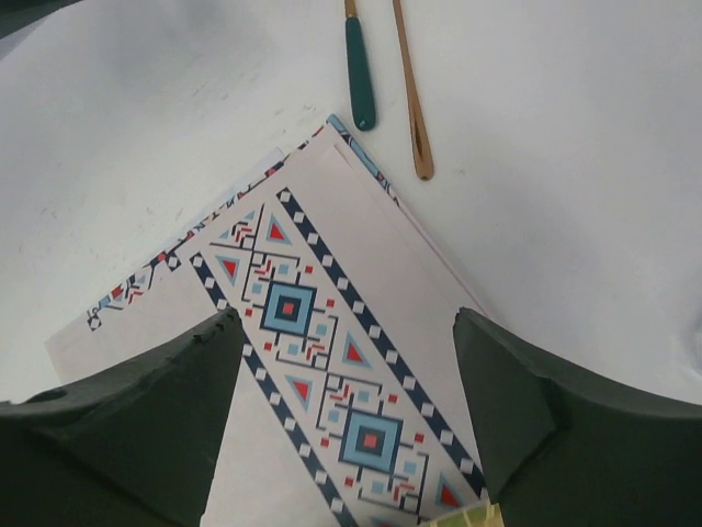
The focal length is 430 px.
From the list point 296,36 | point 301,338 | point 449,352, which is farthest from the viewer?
point 296,36

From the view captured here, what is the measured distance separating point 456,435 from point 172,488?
0.188 metres

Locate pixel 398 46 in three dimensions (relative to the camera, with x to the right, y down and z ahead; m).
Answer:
(0.032, -0.151, 0.292)

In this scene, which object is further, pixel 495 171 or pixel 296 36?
pixel 296 36

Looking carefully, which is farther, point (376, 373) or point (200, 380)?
point (376, 373)

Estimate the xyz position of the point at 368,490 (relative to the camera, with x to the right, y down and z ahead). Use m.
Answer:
(0.009, 0.132, 0.251)

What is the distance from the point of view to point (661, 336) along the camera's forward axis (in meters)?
0.228

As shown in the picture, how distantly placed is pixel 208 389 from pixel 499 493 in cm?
7.8

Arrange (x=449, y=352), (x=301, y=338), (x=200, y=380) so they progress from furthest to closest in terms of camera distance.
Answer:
1. (x=301, y=338)
2. (x=449, y=352)
3. (x=200, y=380)

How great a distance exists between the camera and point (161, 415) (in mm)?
85

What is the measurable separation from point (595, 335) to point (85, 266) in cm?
35.6

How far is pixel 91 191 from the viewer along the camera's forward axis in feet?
1.105

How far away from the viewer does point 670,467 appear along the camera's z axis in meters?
0.053

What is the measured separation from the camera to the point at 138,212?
0.322 meters

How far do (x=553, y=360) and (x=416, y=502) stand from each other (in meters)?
0.187

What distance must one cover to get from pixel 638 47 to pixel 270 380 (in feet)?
1.003

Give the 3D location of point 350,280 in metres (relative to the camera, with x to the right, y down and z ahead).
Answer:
(-0.001, 0.009, 0.273)

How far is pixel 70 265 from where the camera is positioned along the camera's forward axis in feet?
1.085

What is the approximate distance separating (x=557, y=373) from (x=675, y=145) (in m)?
0.228

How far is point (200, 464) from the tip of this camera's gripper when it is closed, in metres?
0.065

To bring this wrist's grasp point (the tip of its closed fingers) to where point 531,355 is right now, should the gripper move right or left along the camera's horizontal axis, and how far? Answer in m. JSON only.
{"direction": "right", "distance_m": 0.043}

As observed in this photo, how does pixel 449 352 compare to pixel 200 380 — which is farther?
pixel 449 352

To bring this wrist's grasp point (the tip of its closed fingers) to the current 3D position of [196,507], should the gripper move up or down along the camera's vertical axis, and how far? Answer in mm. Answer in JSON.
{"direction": "down", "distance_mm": 42}

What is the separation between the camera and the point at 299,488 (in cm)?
26.1

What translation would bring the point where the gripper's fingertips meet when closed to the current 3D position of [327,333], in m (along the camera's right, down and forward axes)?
(-0.015, 0.025, 0.122)

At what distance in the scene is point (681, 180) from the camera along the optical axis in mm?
238

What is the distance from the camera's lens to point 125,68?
348 mm
